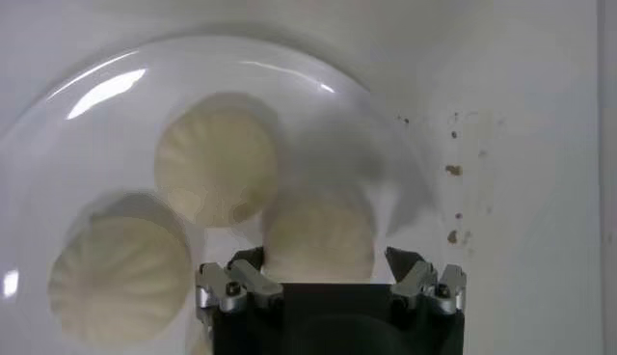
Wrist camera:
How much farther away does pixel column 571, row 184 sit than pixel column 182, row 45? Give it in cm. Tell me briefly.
About 8.2 cm further away.
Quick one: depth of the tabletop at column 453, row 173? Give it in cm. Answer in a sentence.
I'd say 26.6 cm.
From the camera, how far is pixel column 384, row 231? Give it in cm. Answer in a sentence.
It's about 24.7 cm away.
